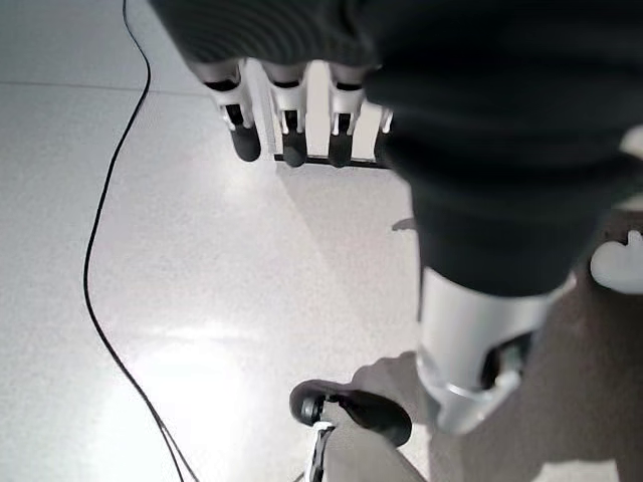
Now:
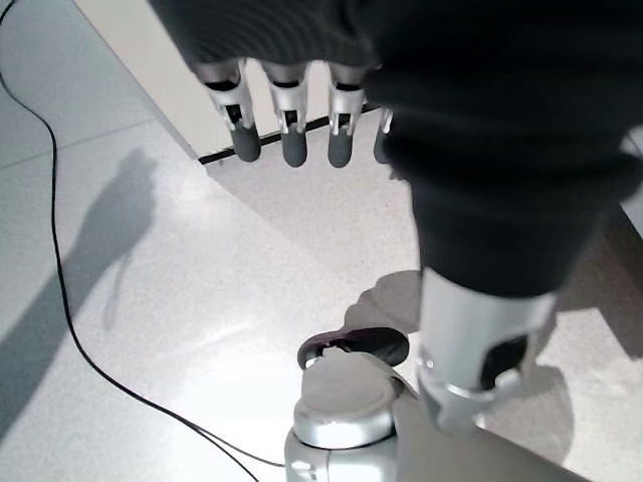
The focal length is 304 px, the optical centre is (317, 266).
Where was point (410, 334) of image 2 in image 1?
[415, 419]
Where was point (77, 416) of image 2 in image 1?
[52, 354]
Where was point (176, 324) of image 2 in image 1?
[186, 304]
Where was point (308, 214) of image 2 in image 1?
[359, 250]
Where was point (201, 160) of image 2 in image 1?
[275, 156]
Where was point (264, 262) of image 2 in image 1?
[296, 279]
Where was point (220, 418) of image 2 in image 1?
[188, 419]
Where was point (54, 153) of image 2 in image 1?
[144, 93]
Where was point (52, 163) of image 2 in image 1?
[138, 101]
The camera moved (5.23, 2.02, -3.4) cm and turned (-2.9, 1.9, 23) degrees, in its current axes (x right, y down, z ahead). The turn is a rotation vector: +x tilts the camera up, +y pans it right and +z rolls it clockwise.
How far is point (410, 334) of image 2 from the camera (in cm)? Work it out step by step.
Same point in image 1: (415, 419)
Lens distortion: small
Without the rotation = (415, 419) rotated by (2.9, -1.9, -23) degrees = (449, 352)
Disparity in x = 449 - 410 = 39 px
Pixels from centre = 449 - 317 = 132 px
Depth = (focal length × move right - pixels from centre × move ahead) / disparity = (304 × 5.23 - 132 × (-3.4)) / 39 = (1589.92 - (-448.8)) / 39 = 2038.72 / 39 = 52.3 cm
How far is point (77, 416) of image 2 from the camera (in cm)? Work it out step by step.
Same point in image 1: (52, 354)
Lens distortion: small
Without the rotation = (52, 354) rotated by (2.9, -1.9, -23) degrees = (94, 438)
Disparity in y = 438 - 416 = 22 px
Pixels from centre = 438 - 266 = 172 px
Depth = (focal length × move down - pixels from centre × move ahead) / disparity = (304 × 2.02 - 172 × (-3.4)) / 22 = (614.08 - (-584.8)) / 22 = 1198.88 / 22 = 54.5 cm
